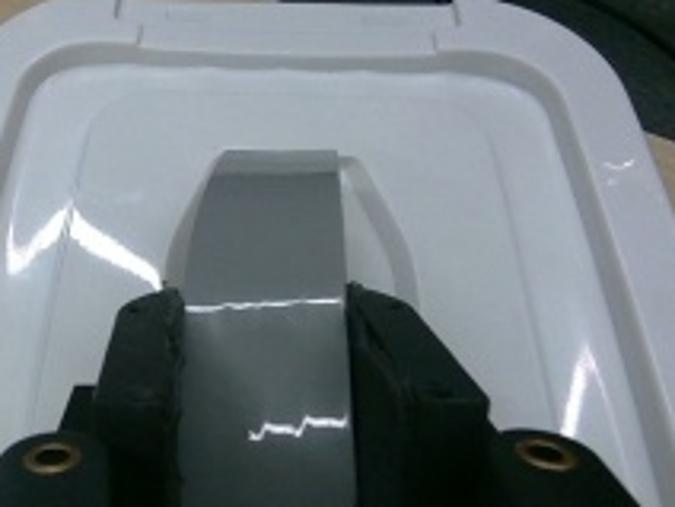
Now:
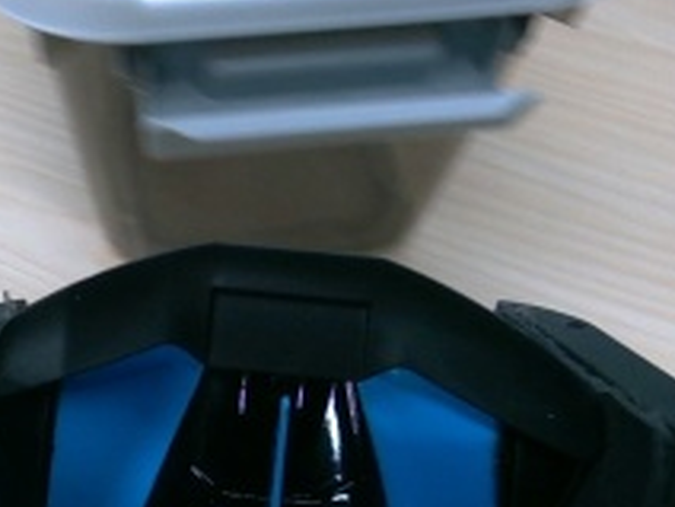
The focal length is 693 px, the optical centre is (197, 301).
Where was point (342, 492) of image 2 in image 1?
moved
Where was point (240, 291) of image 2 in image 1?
moved
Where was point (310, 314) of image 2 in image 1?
moved
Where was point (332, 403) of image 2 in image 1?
moved
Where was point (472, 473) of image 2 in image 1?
moved
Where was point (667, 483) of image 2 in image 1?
on the gripper
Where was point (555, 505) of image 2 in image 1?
on the gripper
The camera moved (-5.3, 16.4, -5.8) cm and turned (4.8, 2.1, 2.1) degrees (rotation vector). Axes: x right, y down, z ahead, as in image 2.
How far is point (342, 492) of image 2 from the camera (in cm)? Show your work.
In image 1: it moved, so can't triangulate
Depth by eye ≈ 7.2 cm
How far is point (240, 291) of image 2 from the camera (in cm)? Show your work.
In image 1: it moved, so can't triangulate
Depth by eye ≈ 7.3 cm
